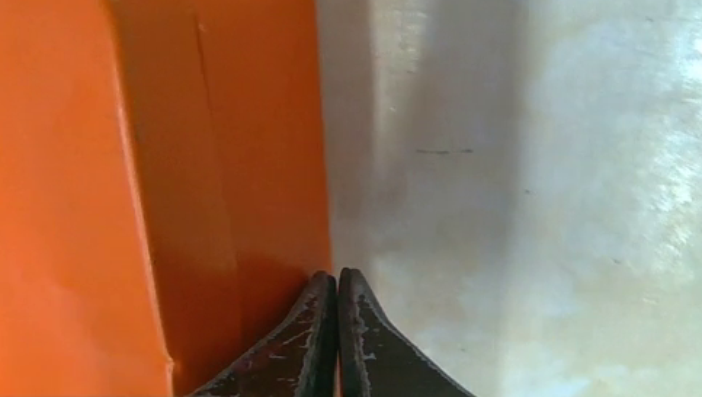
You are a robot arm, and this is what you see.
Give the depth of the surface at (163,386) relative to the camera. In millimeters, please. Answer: 96 millimeters
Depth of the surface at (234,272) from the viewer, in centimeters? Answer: 10.9 centimeters
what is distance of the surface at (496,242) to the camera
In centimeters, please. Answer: 14.8 centimeters
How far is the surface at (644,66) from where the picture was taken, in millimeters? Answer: 120 millimeters
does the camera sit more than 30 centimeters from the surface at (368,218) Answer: Nope
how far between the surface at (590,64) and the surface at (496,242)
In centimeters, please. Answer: 4.6 centimeters
